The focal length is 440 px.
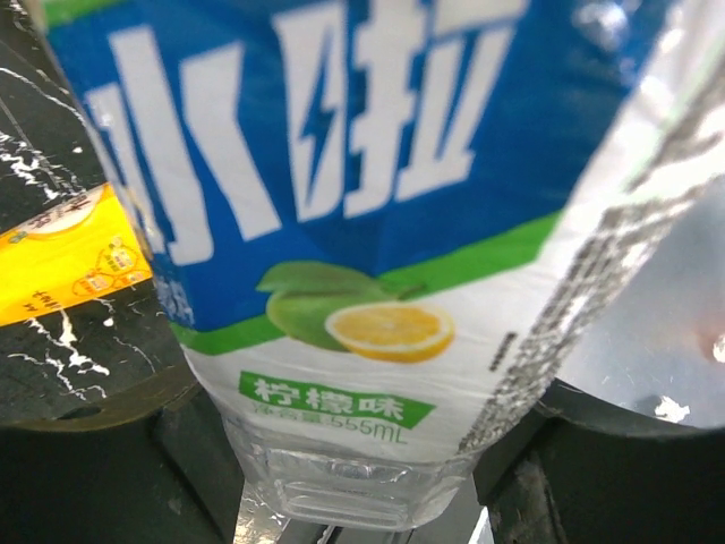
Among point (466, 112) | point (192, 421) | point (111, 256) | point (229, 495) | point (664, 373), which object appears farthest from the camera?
point (664, 373)

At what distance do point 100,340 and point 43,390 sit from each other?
45 millimetres

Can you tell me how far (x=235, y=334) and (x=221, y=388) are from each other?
0.059 feet

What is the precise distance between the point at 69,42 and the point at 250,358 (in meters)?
0.046

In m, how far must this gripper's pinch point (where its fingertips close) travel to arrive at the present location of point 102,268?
0.197

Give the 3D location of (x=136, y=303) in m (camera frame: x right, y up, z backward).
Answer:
(-0.166, -0.020, -0.319)

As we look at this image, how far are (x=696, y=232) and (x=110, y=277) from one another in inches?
28.14

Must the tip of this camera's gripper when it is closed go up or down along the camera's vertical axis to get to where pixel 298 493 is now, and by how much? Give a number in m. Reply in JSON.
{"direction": "down", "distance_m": 0.036}

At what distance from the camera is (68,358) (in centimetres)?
29.8

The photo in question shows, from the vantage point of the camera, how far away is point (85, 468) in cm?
5.2

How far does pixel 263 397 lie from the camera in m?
0.077

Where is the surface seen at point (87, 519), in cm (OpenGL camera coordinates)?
(-3.6, -3.2, -5.7)

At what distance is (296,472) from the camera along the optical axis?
3.96 inches

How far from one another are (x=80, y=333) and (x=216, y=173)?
315mm

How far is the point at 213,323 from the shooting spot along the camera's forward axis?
0.065m

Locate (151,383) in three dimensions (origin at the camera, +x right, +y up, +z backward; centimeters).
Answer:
(-4.5, -2.3, -9.3)

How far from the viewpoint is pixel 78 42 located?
0.043m

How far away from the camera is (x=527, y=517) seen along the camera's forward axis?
8.2cm

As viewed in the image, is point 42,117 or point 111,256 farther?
point 42,117

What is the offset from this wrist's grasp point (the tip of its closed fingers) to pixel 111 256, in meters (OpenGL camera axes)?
(-0.151, 0.031, -0.116)

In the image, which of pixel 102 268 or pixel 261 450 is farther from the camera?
pixel 102 268

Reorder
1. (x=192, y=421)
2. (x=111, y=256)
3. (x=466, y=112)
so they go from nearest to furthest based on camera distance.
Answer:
(x=466, y=112)
(x=192, y=421)
(x=111, y=256)

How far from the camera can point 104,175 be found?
0.322 m

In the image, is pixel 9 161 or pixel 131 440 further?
pixel 9 161

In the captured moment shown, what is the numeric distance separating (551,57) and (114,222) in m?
0.279

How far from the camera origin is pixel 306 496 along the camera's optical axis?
0.375 feet

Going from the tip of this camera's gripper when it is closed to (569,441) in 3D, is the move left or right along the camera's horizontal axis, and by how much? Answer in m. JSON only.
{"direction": "right", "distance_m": 0.033}
